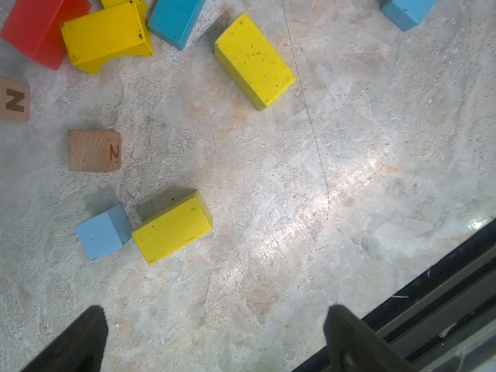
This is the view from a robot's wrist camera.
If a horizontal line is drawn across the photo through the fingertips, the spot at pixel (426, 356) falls below it.
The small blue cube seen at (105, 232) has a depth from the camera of 18.9 cm.
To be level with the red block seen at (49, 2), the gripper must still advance 14.2 cm.
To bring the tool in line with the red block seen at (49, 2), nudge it left.
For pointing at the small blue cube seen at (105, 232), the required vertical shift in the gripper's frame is down.
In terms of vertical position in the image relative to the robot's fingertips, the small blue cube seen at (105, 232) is further up.
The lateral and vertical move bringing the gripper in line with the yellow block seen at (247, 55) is 2.2 cm right and 8.0 cm up.
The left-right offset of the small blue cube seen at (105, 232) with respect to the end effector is 8.6 cm left.
